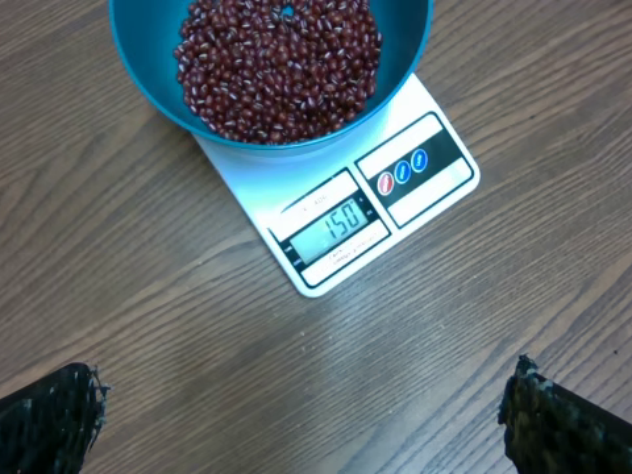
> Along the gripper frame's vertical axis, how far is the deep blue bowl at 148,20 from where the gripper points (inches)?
Up 3.0 inches
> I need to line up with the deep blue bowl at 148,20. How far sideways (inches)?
Left 3.6 inches
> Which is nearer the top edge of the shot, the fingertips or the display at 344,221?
The display at 344,221
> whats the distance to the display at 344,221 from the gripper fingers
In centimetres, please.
20.1 centimetres
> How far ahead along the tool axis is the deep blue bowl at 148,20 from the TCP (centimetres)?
20.5 centimetres
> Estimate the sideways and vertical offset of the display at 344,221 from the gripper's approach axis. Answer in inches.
Right 1.0 inches; down 1.8 inches
